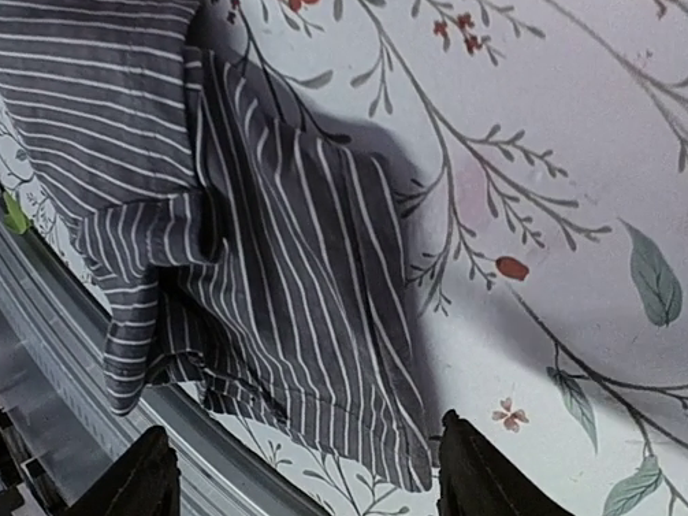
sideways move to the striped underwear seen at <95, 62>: left by 65 mm
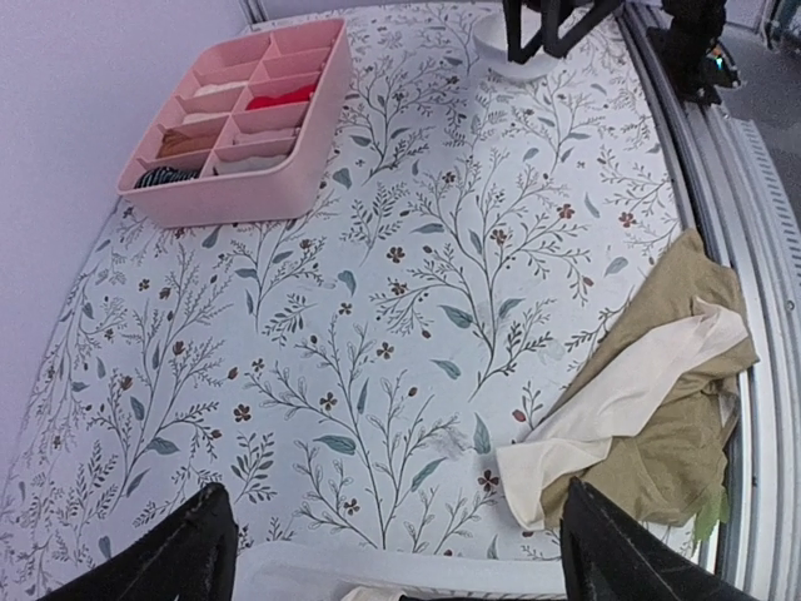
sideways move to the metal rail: right by 341 mm
